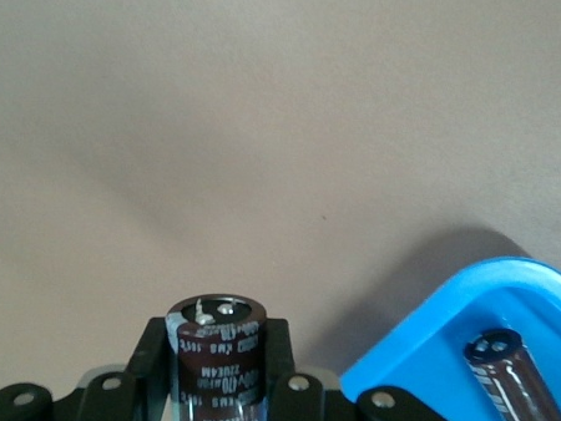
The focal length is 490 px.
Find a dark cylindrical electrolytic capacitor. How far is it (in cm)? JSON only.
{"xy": [499, 360], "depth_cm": 23.4}
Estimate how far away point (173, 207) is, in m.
0.285
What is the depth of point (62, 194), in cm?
29.8
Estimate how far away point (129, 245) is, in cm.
29.4
